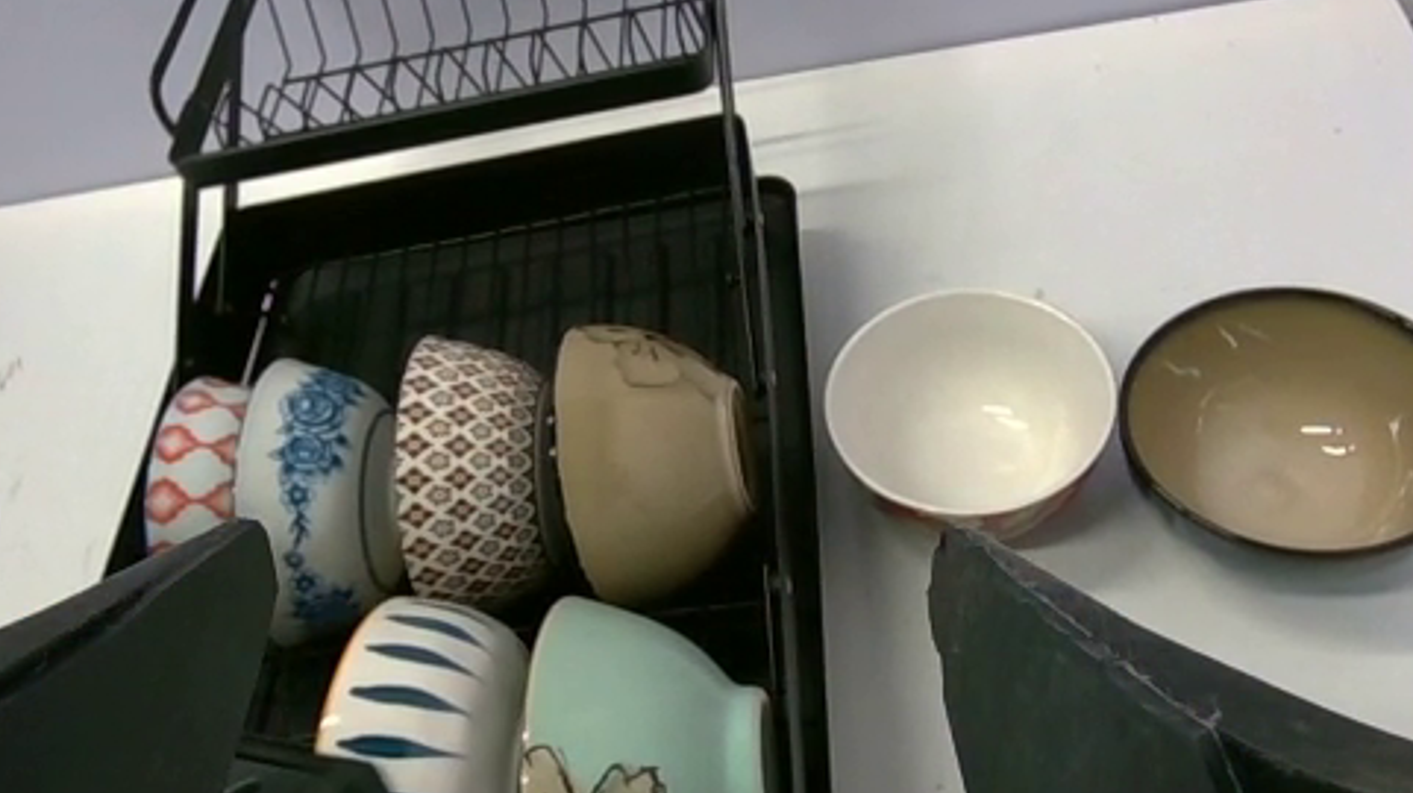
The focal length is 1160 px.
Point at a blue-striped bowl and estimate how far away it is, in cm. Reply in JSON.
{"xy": [424, 697], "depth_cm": 36.0}
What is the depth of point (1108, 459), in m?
0.510
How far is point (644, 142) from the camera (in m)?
0.577
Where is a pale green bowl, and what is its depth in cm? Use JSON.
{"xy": [647, 770], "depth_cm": 33.0}
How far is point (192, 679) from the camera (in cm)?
12.4
